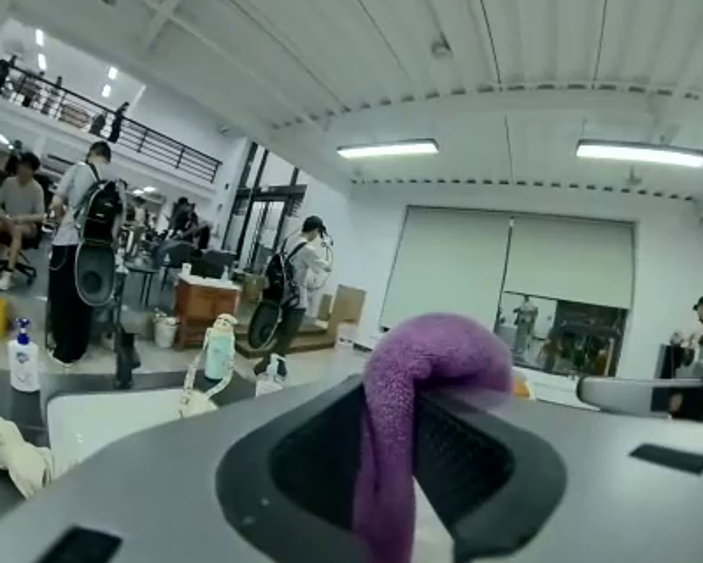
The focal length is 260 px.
1. What is the depth value of the cloth seen at column 390, row 428? A rough figure will do.
9 cm
2. I'm trying to figure out how much farther back the point at column 461, row 221 is than the point at column 235, row 34. Any idea? A rough figure will do.
221 cm
3. Is the point at column 512, row 290 or is the point at column 202, row 304 the farther one from the camera?
The point at column 512, row 290
4. the depth at the point at column 290, row 353? A rough figure will do.
344 cm
5. Estimate, in the real 3D scene, the distance from the point at column 461, row 221 to the cloth seen at column 390, row 428. A rough figure will do.
412 cm
6. I want to know how far the point at column 589, row 200 is from the camera. A rough figure will do.
263 cm
